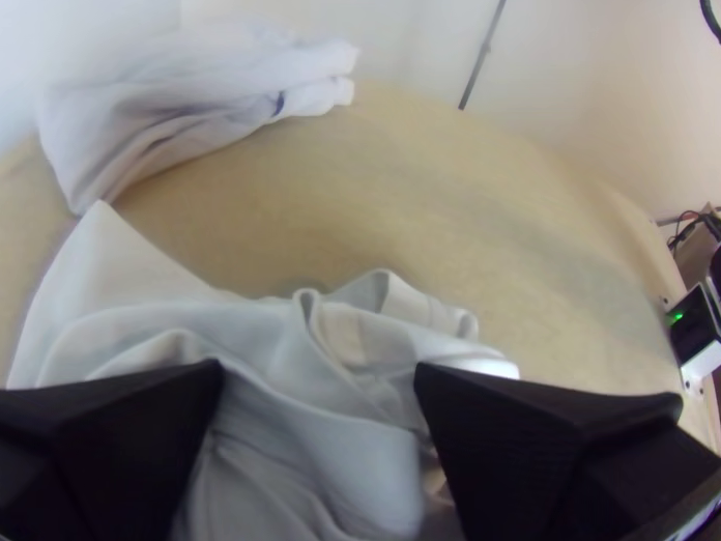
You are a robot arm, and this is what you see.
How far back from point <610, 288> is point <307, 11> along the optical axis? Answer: 34 centimeters.
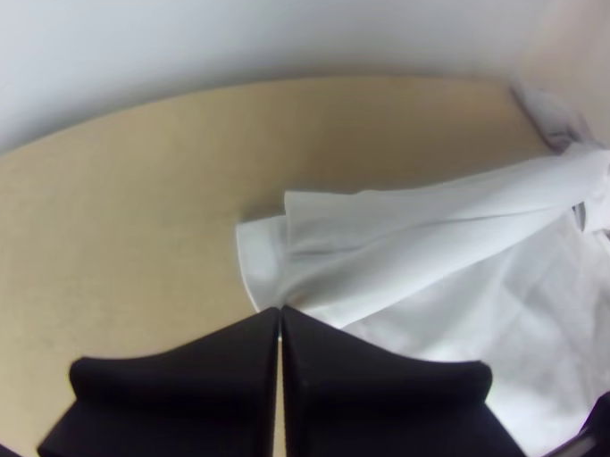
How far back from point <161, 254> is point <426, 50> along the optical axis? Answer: 41 centimeters.
